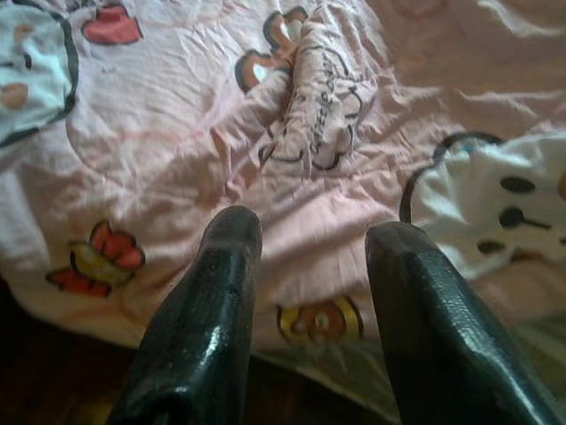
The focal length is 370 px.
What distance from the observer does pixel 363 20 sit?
0.437 metres

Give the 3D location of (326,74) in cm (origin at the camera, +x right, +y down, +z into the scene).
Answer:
(4.4, -14.1, 37.1)

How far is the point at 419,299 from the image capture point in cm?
6.4

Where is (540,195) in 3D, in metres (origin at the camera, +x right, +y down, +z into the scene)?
(0.216, -0.015, 0.298)

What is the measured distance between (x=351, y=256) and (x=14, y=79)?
362mm

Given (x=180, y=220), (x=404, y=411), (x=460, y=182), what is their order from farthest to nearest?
(x=460, y=182) > (x=180, y=220) > (x=404, y=411)

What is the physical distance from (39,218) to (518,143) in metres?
0.429

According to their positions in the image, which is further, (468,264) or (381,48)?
(381,48)

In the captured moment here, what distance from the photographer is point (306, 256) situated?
1.043 feet

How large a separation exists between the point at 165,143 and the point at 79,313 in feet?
0.600

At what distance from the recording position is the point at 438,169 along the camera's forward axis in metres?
0.361

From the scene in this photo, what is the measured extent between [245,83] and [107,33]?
0.169 metres

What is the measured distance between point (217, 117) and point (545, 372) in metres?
0.384

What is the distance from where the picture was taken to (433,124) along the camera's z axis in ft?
1.271

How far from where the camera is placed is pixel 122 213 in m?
0.312

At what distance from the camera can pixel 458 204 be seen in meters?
0.340

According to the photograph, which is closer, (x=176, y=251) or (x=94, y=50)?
(x=176, y=251)

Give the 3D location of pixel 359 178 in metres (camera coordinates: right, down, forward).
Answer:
(0.074, -0.032, 0.349)

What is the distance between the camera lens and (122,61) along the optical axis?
391mm

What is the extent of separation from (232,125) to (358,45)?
205 mm

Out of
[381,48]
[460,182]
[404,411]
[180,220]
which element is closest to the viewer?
[404,411]

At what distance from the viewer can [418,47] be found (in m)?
0.418

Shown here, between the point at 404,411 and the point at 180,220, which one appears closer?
the point at 404,411
